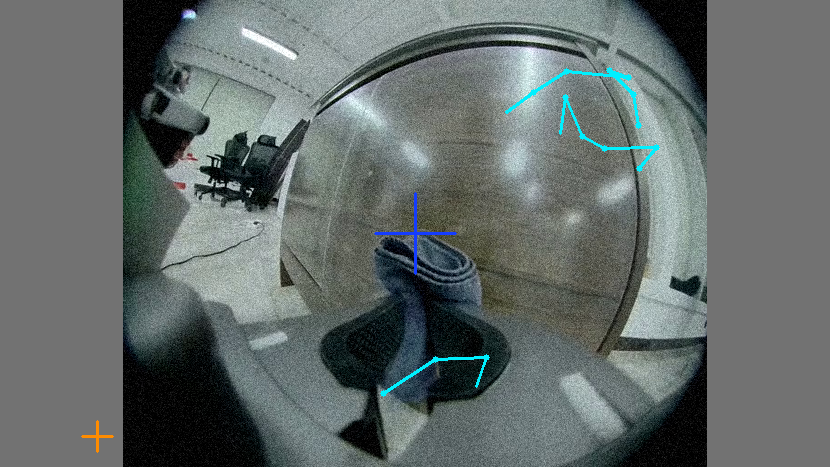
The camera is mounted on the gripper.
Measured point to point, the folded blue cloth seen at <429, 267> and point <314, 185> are 31.0cm apart.
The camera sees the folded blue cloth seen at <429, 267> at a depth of 9.6cm.
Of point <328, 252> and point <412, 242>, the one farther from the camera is point <328, 252>.
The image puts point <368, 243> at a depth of 15.2cm.
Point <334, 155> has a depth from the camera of 21.6cm.
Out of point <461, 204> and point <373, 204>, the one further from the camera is point <373, 204>.
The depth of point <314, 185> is 24.7cm.
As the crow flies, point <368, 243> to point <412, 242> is 6.9cm.
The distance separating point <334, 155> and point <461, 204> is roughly 25.9cm.
